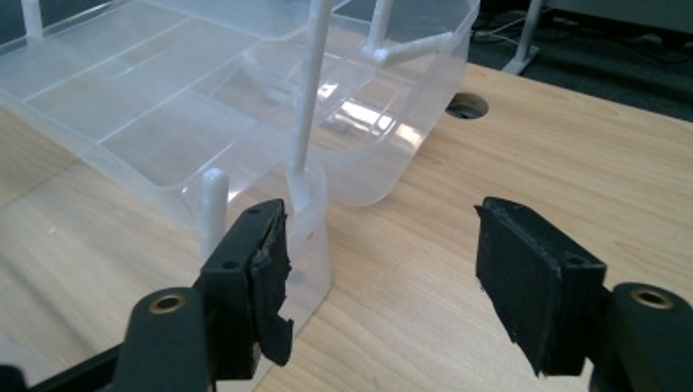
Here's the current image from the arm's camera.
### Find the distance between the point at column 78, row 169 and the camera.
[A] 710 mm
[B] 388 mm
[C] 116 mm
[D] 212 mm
B

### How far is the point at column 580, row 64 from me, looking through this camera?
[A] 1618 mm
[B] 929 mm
A

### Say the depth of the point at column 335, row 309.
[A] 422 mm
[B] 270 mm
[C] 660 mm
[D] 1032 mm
B

